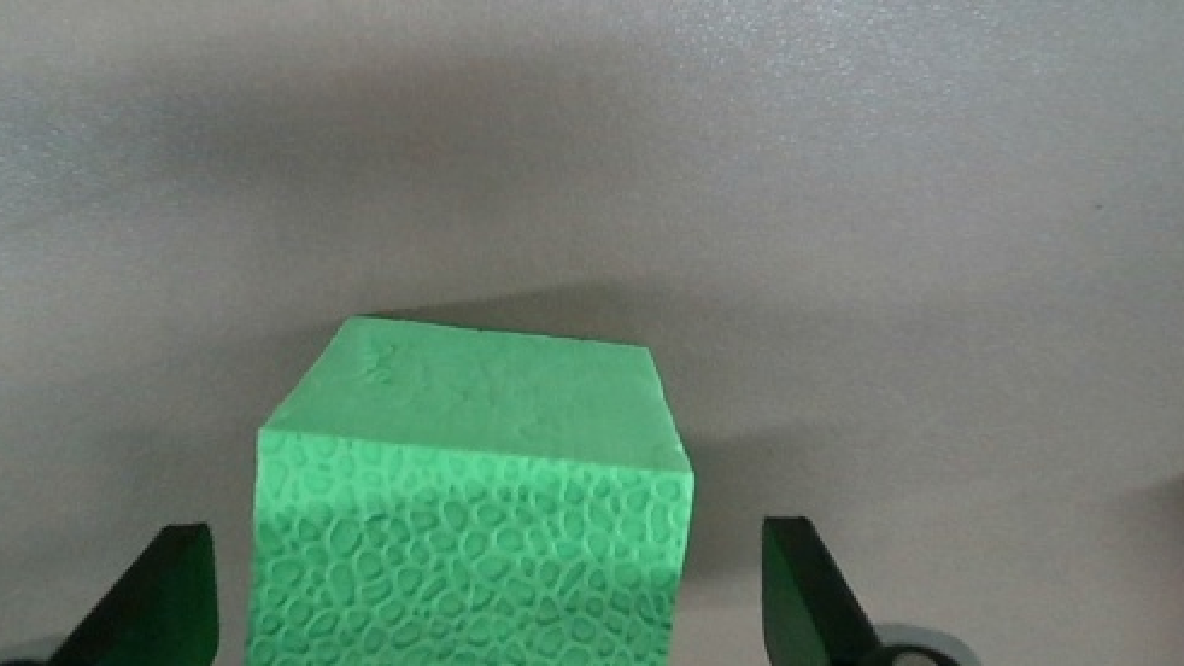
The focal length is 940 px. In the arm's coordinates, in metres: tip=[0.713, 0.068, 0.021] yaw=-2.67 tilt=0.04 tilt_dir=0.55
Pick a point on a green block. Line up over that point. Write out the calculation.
Green block: at (473, 493)
Where the gripper would land: (489, 536)
Error right in the image ≈ 0.002 m
Error up in the image ≈ 0.024 m
Image right, in the arm's axes = (cos(yaw), sin(yaw)) = (cos(-2.67), sin(-2.67)) = (-0.891, -0.454)
Image up, in the arm's axes = (-sin(yaw), cos(yaw)) = (0.454, -0.891)
Move = error right × image right + error up × image up = 0.002 × (-0.891, -0.454) + 0.024 × (0.454, -0.891) = (0.009, -0.022) m
Target = tip + move = (0.713, 0.068) + (0.009, -0.022) = (0.722, 0.046) m
Length of the move = √(0.009² + (-0.022)²) = 0.024 m
Lined up to begin with (within 0.02 m)? 0.024 ≥ 0.02, so no
